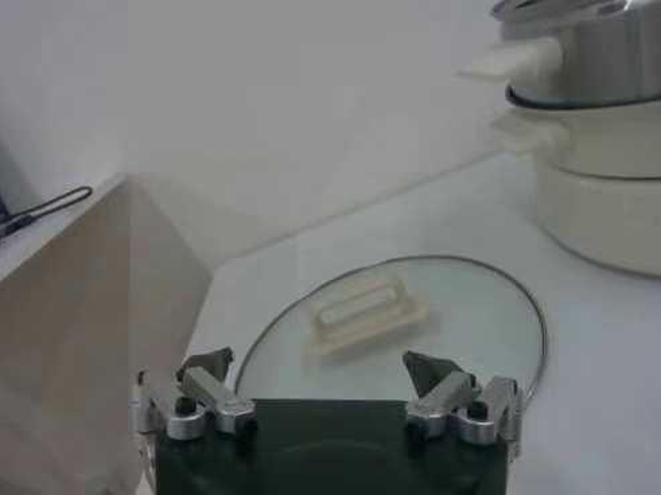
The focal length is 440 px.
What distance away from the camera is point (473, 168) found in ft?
2.152

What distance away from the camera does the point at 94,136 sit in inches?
24.60

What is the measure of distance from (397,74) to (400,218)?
19.9cm

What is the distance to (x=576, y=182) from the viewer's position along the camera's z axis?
362mm

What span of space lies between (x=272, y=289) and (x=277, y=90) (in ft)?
0.909

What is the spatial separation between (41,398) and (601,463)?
90.4 centimetres

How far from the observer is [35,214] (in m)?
0.527

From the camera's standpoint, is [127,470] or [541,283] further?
[127,470]

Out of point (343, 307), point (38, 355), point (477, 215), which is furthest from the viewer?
point (38, 355)

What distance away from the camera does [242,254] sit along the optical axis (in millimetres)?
713

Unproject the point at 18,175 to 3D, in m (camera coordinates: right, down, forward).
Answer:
(-0.475, -0.110, 0.640)

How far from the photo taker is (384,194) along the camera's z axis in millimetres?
687

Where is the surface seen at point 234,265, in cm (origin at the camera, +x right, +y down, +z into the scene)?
(-15.0, 2.8, 68.5)

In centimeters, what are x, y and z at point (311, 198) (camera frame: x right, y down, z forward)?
(-3.0, -7.6, 68.4)

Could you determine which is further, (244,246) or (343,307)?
(244,246)

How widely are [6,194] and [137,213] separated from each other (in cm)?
20.4

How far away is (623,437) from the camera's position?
0.269 metres

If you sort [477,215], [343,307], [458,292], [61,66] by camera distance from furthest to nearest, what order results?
[61,66], [477,215], [458,292], [343,307]

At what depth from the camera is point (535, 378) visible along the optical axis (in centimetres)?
32.1

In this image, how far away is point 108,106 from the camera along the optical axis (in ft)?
2.000

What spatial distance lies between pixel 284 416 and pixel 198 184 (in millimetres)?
567

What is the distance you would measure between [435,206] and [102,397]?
69.6 centimetres

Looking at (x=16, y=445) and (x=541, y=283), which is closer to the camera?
(x=541, y=283)
